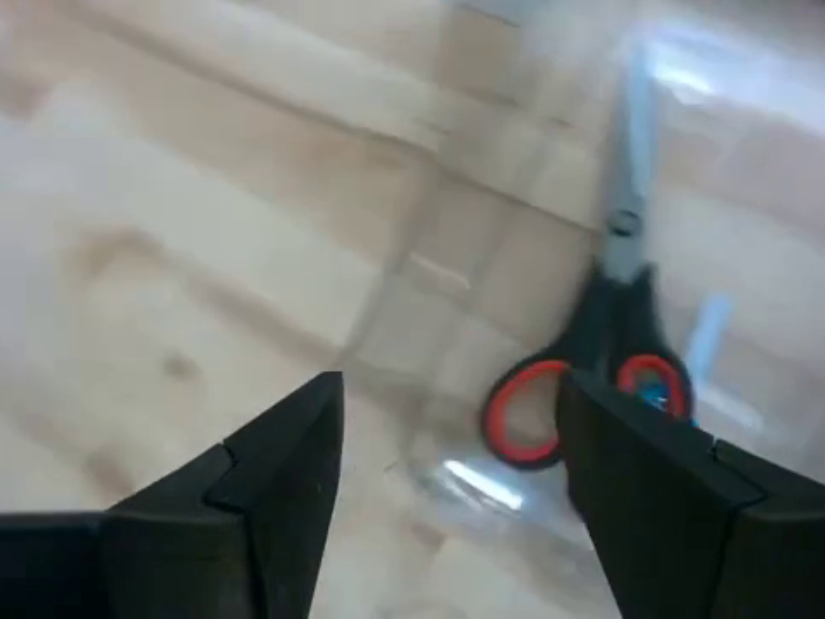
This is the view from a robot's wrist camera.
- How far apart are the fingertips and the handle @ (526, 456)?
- 13cm
